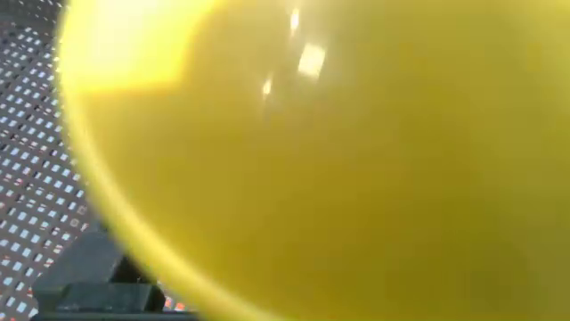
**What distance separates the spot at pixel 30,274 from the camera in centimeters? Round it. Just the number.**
23

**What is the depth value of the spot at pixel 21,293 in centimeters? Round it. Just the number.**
22

